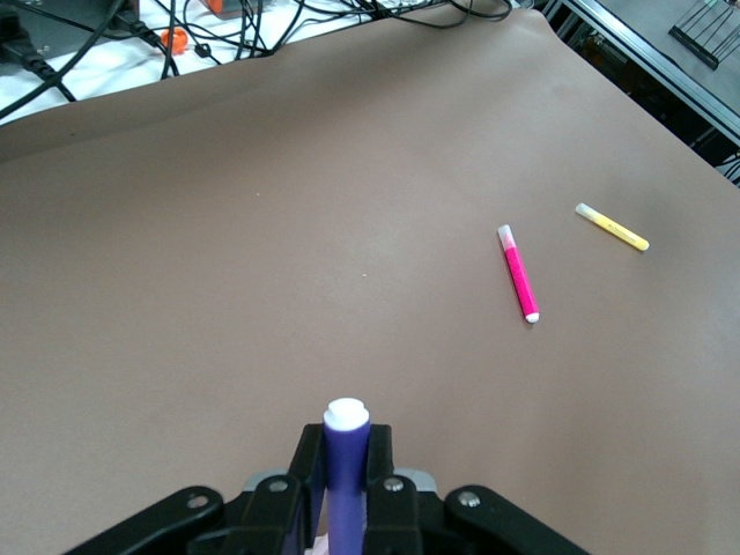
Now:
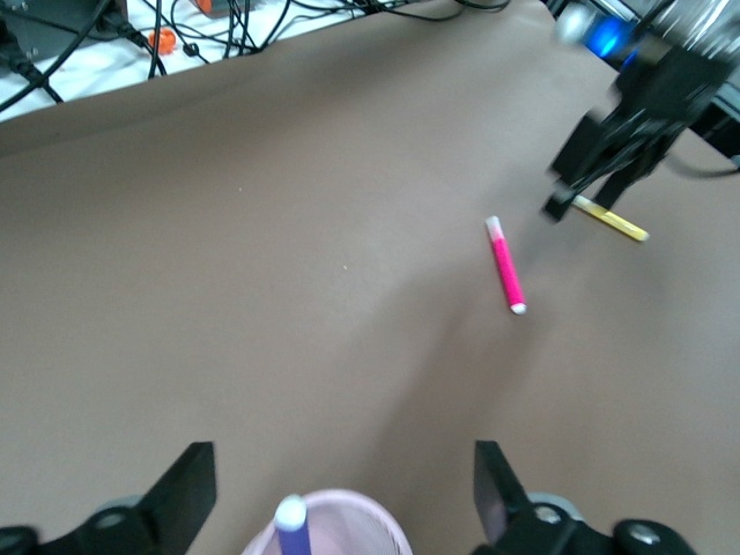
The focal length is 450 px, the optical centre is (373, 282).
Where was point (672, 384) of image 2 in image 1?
[679, 393]
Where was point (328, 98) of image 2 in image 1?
[341, 103]
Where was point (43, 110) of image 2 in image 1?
[56, 109]
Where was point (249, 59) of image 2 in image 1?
[260, 61]
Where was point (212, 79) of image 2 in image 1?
[223, 80]
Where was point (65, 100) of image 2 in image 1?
[78, 99]
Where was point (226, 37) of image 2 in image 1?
[237, 38]
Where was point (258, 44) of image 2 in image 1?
[269, 46]
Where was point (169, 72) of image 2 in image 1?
[181, 72]
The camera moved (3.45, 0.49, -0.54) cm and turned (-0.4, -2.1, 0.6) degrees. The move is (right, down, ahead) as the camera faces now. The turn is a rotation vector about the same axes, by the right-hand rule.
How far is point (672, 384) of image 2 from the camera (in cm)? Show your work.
In image 1: (679, 393)
Lens distortion: small
With the camera's turn undone = (679, 393) rotated by (0.4, 2.1, -0.6) degrees = (704, 389)
Disparity in x = 704 - 672 = 32 px
Pixels from centre = 704 - 373 = 331 px
Depth = (focal length * move right - pixels from centre * move ahead) / disparity = (450 * 3.45 - 331 * (-0.54)) / 32 = (1552.5 - (-178.74)) / 32 = 1731.24 / 32 = 54.1 cm
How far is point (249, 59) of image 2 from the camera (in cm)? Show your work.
In image 1: (260, 61)
Lens distortion: small
With the camera's turn undone = (260, 61) rotated by (0.4, 2.1, -0.6) degrees = (275, 60)
Disparity in x = 275 - 249 = 26 px
Pixels from centre = 275 - 373 = -98 px
Depth = (focal length * move right - pixels from centre * move ahead) / disparity = (450 * 3.45 - (-98) * (-0.54)) / 26 = (1552.5 - 52.92) / 26 = 1499.58 / 26 = 57.7 cm
